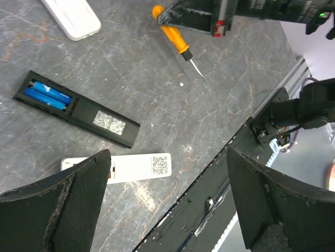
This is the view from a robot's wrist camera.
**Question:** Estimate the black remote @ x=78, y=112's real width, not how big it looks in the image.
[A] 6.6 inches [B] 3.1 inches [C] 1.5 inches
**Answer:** [C] 1.5 inches

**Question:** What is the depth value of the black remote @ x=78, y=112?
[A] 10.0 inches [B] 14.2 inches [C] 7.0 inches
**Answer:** [A] 10.0 inches

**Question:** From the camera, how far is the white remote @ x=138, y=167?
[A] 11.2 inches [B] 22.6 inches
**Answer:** [A] 11.2 inches

